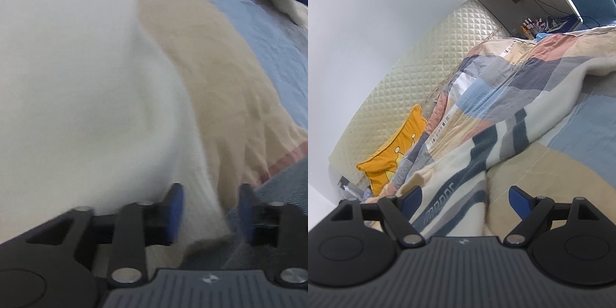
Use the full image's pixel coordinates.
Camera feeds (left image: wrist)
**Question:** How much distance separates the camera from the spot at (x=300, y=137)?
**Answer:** 31.0 cm

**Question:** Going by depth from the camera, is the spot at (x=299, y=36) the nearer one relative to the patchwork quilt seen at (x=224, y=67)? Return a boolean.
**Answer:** false

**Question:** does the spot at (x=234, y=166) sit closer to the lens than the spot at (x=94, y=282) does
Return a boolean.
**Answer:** false

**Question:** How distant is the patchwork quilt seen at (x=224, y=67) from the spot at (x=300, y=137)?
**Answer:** 12.4 cm

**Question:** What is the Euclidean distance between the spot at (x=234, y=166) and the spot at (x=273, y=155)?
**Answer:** 6.5 cm

